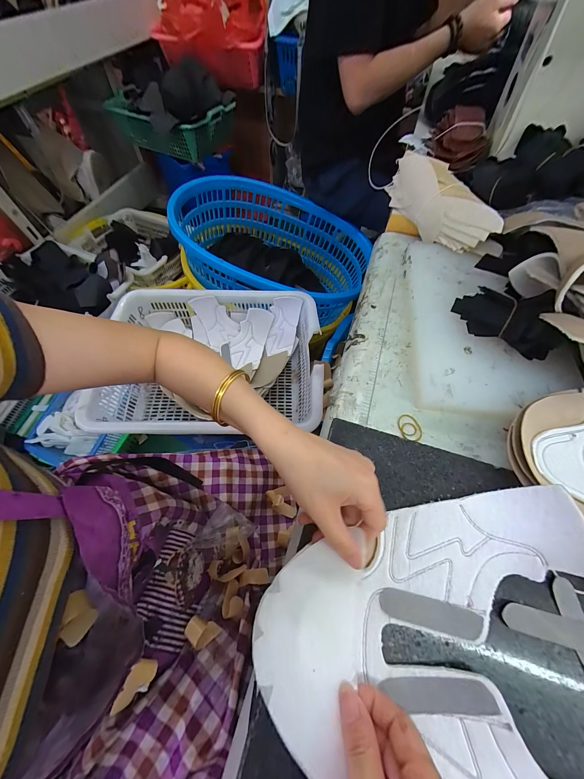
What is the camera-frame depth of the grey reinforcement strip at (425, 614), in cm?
22.2
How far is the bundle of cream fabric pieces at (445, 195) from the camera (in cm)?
45.9
